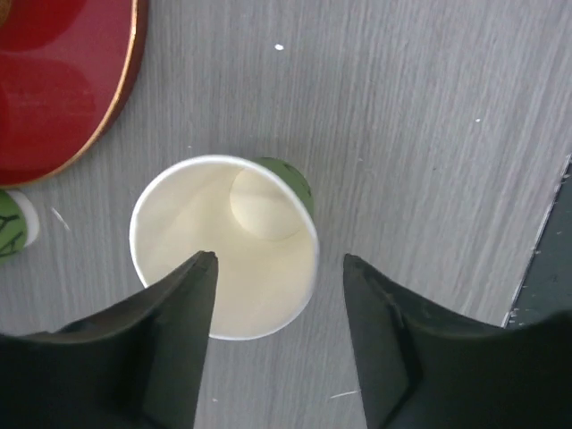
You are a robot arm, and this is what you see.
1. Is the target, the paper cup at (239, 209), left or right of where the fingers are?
Left, I think.
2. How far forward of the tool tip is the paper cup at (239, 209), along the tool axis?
Around 9.0 cm to go.
